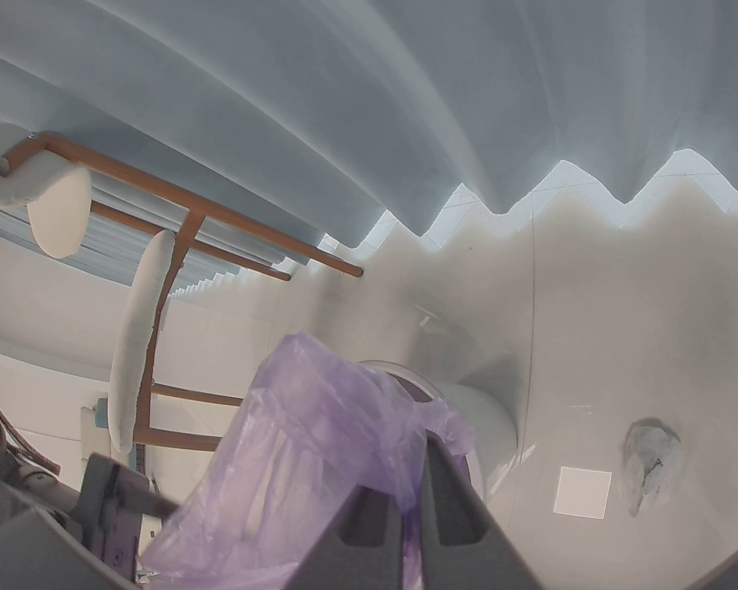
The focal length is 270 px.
Depth to pixel (439,237), please.
[a] 561 mm [b] 285 mm
[a]
I'm trying to figure out if pixel (451,316) or pixel (164,270) is closer to the camera. Which?
[a] pixel (451,316) [b] pixel (164,270)
[b]
Looking at this photo, what's the depth of pixel (240,257)?
[a] 368 mm [b] 77 mm [c] 807 mm [d] 168 mm
[c]
Does pixel (561,130) fall at a range of less than 500 mm from the camera?
[a] Yes [b] No
[a]
Next, the distance between pixel (561,130) and pixel (507,365).
[a] 72 mm [b] 218 mm [c] 125 mm [d] 381 mm
[d]
Based on this photo, what's the distance between pixel (240,257) and pixel (164,270)?
[a] 139 mm [b] 247 mm [c] 438 mm [d] 79 mm
[c]
